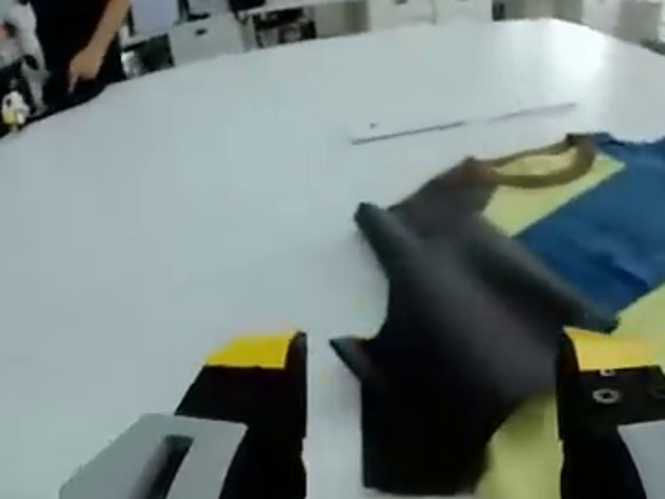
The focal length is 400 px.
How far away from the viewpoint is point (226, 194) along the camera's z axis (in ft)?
1.208

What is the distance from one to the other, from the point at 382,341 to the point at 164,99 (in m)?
0.653

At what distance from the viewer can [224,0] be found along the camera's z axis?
1851 mm

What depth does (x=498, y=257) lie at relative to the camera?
0.218m

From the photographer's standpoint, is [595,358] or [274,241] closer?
[595,358]

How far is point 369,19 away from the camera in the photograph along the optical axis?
200.3 centimetres

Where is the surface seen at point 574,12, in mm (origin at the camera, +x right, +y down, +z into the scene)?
(1712, -1700, 2082)

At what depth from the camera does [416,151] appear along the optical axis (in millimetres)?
372

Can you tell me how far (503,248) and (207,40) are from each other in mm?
2268

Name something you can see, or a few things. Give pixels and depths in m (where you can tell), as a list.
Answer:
- garment (634, 269): 0.200 m
- bench (94, 287)
- grey sleeve (457, 334): 0.179 m

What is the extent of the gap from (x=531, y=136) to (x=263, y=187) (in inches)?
11.00

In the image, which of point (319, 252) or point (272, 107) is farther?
point (272, 107)

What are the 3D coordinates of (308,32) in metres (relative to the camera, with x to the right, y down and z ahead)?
(-0.397, -2.563, 4.268)

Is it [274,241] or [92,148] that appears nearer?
[274,241]

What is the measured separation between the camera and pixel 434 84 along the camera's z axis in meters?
0.512

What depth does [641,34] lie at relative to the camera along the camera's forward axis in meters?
2.150

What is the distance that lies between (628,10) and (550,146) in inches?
125.02

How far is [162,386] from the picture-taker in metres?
0.216
